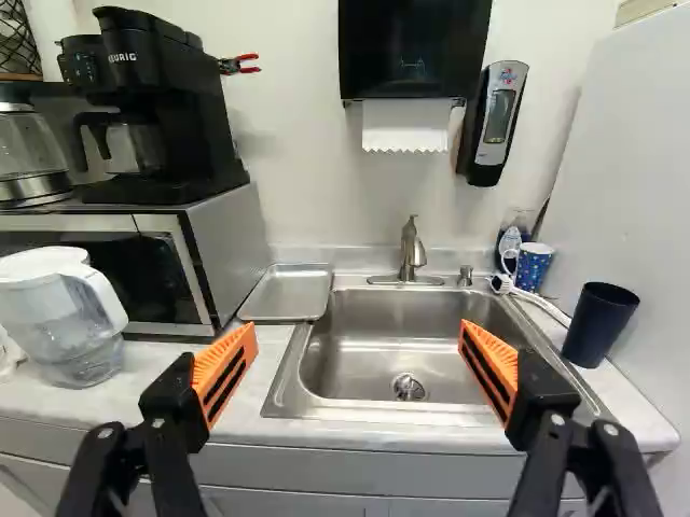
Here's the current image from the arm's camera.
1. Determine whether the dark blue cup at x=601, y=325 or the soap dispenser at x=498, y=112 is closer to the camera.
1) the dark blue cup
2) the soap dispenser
1) the dark blue cup
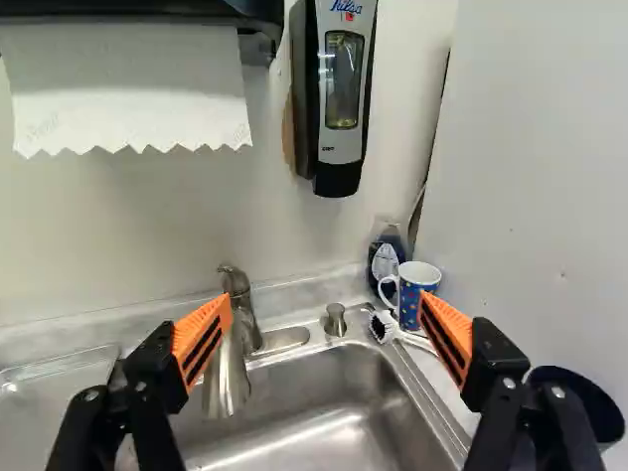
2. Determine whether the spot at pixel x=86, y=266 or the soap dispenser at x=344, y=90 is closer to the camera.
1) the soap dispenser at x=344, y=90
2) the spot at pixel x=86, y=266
1) the soap dispenser at x=344, y=90
